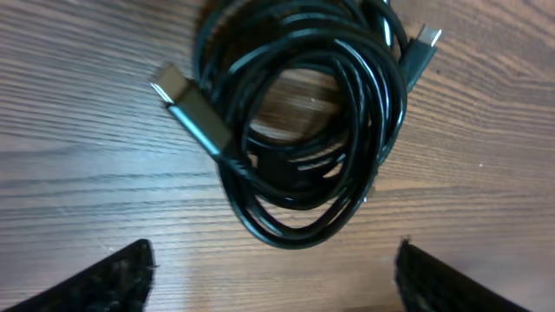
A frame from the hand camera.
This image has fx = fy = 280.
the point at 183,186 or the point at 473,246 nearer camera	The point at 183,186.
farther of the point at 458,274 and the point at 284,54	The point at 284,54.
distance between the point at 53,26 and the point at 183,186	9.7 cm.
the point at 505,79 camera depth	17.4 cm.
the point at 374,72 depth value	11.7 cm.
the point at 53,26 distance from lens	11.1 cm.
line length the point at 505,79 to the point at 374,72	11.7 cm.
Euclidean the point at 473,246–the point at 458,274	28.3 cm.
